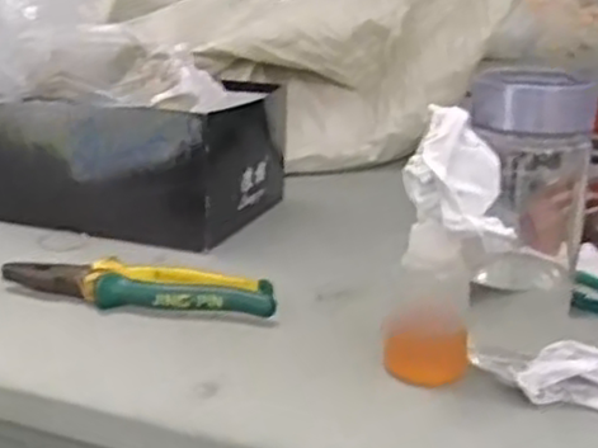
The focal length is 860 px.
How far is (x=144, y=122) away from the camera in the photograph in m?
0.699

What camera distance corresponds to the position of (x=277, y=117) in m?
0.832

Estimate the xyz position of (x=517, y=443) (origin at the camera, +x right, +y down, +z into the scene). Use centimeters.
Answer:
(11.2, 11.3, 44.9)

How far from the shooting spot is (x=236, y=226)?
750 millimetres

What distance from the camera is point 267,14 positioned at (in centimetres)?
94.3

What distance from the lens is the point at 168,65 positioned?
2.474ft

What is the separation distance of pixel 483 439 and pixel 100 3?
73.7cm

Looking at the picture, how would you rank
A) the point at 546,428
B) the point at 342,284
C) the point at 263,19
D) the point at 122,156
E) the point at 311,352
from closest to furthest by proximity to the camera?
1. the point at 546,428
2. the point at 311,352
3. the point at 342,284
4. the point at 122,156
5. the point at 263,19

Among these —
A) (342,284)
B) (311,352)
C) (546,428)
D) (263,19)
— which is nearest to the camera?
(546,428)

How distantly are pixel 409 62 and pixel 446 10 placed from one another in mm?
70

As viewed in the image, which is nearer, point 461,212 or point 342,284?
point 461,212

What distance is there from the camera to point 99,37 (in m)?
0.738

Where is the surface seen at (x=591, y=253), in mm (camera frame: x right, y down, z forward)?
(220, 22, 663)

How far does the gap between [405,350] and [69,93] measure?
0.378 metres

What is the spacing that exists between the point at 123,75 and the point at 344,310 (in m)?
0.311

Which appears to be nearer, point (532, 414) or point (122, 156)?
point (532, 414)

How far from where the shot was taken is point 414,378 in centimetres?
51.3

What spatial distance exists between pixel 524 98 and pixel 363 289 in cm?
19.4

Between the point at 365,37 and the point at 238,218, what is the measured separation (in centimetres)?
29.8

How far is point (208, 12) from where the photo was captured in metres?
0.945

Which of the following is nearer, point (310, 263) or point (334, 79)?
point (310, 263)

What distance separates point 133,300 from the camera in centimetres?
58.4

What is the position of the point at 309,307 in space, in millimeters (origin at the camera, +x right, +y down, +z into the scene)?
(7, 58, 599)
